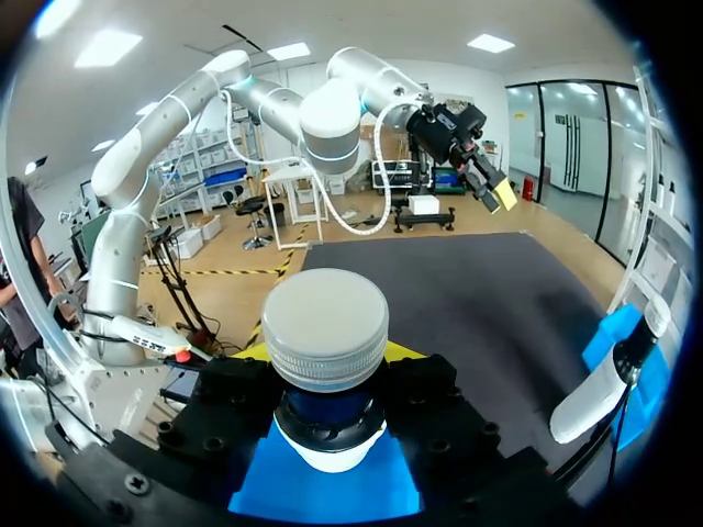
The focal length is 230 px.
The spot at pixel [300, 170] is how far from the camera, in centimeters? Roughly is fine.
Roughly 225 centimeters from the viewpoint.
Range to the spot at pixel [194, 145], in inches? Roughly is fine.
About 137 inches.
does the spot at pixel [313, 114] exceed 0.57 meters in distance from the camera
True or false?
False
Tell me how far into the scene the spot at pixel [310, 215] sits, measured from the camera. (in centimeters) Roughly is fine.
292 centimeters.
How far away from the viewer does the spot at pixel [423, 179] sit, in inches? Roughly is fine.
I'd estimate 92 inches.
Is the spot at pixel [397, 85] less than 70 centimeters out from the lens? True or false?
True
